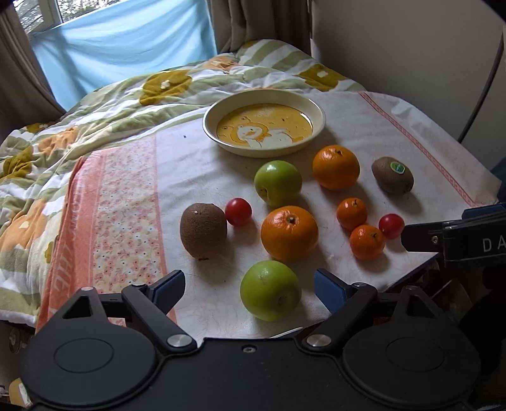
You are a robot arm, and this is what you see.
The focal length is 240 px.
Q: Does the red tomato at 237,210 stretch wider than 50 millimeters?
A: No
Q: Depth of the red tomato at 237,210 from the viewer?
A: About 26.3 centimeters
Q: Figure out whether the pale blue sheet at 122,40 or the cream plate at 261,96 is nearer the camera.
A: The cream plate
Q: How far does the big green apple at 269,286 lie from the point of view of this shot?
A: About 19.2 centimeters
